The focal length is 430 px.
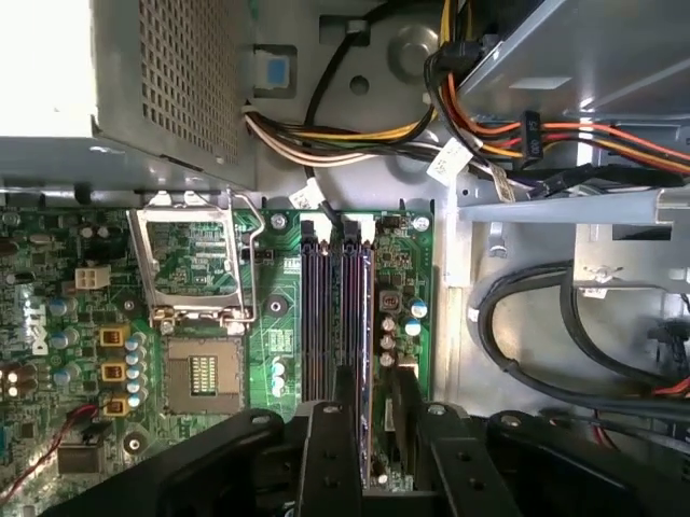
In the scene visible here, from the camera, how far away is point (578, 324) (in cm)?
21.1

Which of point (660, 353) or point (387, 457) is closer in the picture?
point (387, 457)

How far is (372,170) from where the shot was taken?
0.22m

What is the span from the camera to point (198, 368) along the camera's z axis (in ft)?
0.72

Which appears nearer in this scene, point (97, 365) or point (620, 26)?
point (620, 26)

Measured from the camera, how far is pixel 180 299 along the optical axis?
20.9 cm

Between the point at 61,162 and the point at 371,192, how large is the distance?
14.6cm

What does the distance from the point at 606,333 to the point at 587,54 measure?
17.2cm

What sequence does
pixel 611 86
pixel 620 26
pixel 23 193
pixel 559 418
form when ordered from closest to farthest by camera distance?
pixel 620 26 < pixel 611 86 < pixel 23 193 < pixel 559 418

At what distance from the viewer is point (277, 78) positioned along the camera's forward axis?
21.5cm

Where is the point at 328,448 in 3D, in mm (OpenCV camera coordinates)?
(-4, 39, 88)

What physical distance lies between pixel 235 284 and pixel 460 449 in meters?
0.15

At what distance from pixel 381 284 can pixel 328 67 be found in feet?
0.37

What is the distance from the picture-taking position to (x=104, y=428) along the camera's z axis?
0.22 meters

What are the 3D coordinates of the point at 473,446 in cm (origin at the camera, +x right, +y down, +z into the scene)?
(2.7, 3.9, 9.0)

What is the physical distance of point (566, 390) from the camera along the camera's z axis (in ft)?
0.75

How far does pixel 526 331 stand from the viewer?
0.792 ft
